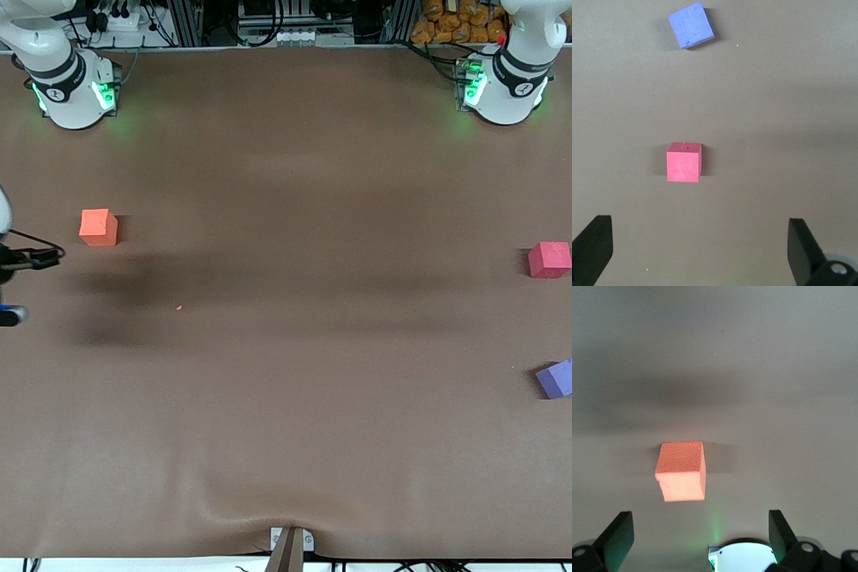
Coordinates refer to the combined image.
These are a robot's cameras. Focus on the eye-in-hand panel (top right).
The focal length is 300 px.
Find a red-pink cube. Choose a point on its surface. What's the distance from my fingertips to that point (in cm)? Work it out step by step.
Where the fingertips would meet: pixel (700, 235), depth ~ 16.4 cm
Red-pink cube: pixel (684, 163), depth ~ 55.5 cm
Forward = object depth - fingertip depth = 55.5 - 16.4 = 39.1 cm
Right of the fingertips ~ -5.3 cm
Down from the fingertips ~ 1.4 cm
Total distance = sqrt(forward**2 + right**2 + down**2) = sqrt(39.1**2 + (-5.3)**2 + 1.4**2) = 39.5 cm
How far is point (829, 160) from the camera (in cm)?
60.9
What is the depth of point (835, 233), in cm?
64.4
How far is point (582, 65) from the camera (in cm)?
58.0
